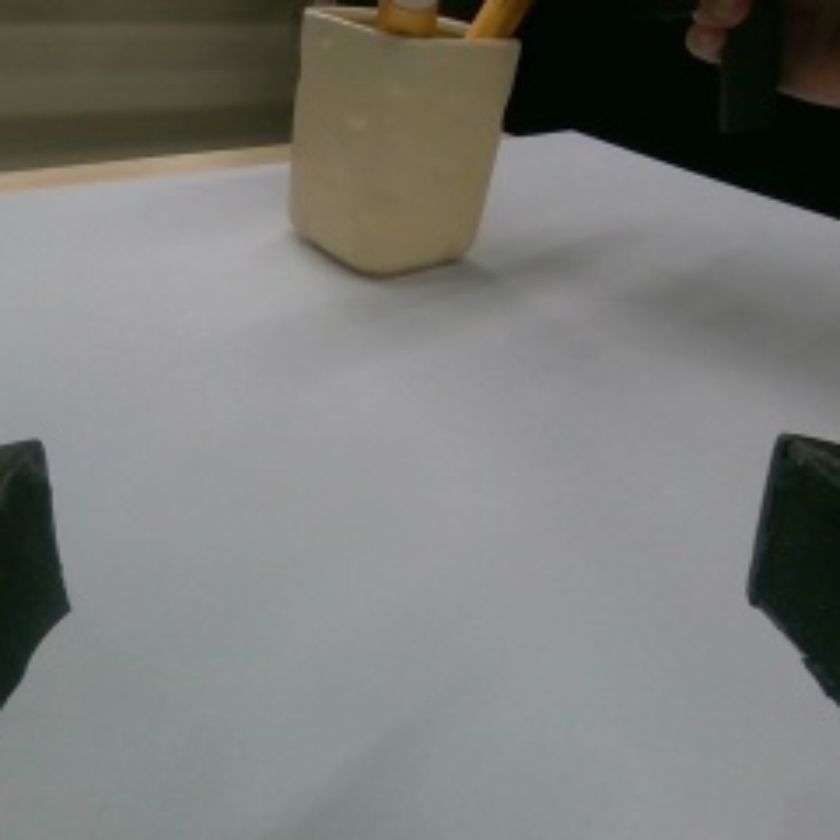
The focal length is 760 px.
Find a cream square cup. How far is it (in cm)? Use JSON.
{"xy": [404, 96], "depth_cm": 31.9}
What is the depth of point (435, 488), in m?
0.245
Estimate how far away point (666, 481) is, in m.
0.263
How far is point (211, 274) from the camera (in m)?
0.356
